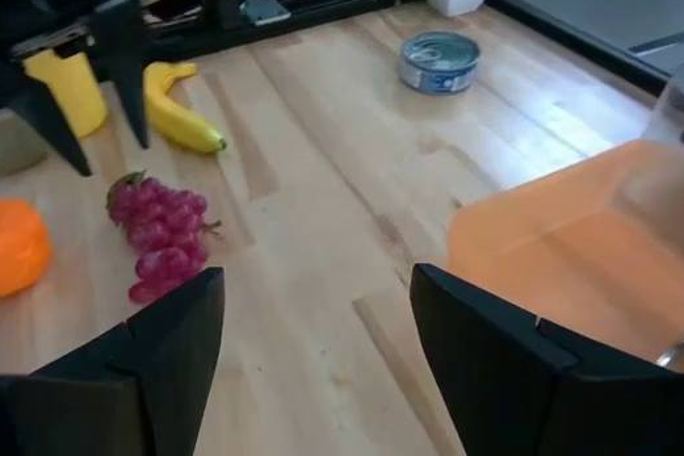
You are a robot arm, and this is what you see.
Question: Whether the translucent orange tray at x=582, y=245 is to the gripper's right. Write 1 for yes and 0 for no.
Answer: 1

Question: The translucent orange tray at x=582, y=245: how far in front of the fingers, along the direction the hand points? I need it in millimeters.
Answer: 204 millimeters from the fingertips.

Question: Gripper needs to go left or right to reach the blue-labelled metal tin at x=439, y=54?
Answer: Right for the blue-labelled metal tin at x=439, y=54.

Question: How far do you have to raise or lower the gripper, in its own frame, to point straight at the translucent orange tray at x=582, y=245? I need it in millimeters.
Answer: The TCP, moving up or down in the gripper's own frame to center on the translucent orange tray at x=582, y=245, needs to go 82 millimeters down.

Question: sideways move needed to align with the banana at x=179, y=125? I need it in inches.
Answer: 4.7 inches to the left or so.

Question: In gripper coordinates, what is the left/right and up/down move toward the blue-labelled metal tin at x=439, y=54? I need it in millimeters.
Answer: You'd move 158 millimeters to the right and 56 millimeters up.

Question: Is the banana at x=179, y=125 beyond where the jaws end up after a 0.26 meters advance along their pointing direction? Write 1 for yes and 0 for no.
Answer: 1

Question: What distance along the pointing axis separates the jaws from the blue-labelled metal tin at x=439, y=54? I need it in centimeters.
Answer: About 41.0 centimeters along the axis.

